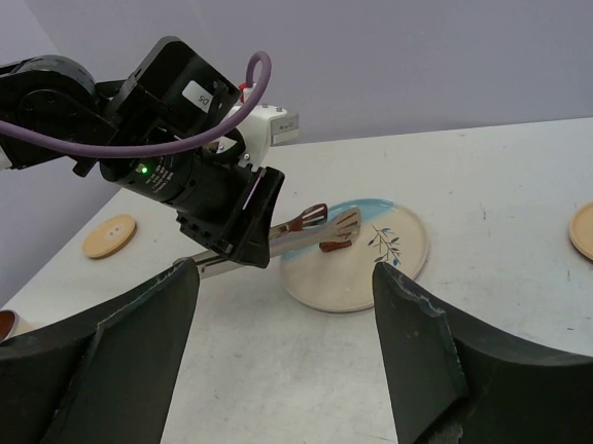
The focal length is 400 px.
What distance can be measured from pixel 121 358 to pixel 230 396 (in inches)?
15.97

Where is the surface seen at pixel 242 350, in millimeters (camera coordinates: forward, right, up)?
(499, -67, -160)

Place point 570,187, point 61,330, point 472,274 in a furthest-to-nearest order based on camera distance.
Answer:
point 570,187 > point 472,274 > point 61,330

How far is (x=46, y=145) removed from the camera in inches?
10.18

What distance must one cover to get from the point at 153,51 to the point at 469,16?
0.500 meters

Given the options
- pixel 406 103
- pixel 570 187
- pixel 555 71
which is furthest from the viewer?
pixel 406 103

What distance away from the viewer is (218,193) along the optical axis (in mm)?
365

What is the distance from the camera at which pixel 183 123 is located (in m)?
0.311

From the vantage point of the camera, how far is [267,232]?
0.426 m

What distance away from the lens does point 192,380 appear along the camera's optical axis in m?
0.490

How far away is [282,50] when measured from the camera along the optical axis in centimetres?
73.8

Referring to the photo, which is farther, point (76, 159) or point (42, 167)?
point (42, 167)

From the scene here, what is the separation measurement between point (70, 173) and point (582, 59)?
1.012 meters

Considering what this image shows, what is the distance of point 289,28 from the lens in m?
0.703

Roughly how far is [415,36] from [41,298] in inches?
31.47

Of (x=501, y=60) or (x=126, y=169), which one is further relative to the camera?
(x=501, y=60)

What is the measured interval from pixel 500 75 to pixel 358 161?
0.264 meters

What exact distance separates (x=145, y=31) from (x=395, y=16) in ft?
1.625

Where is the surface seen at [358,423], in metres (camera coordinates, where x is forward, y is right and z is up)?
(0.385, 0.060, -0.196)

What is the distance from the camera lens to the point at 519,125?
2.160 ft

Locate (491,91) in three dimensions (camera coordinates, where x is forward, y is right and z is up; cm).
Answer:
(65.5, 32.0, 21.3)

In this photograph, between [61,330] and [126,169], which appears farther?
[126,169]

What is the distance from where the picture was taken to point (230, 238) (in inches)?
15.35
